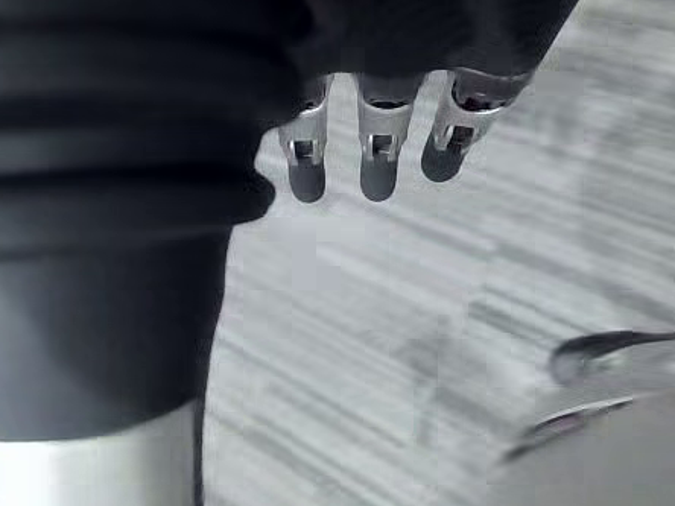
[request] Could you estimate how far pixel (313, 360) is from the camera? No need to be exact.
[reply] 69 cm
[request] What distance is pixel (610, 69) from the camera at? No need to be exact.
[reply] 52 cm
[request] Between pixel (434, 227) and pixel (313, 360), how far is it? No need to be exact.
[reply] 27 cm
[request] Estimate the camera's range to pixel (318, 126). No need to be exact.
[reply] 16 cm
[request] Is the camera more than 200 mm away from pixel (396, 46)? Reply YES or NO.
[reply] NO
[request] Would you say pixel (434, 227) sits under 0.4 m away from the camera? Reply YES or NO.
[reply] NO
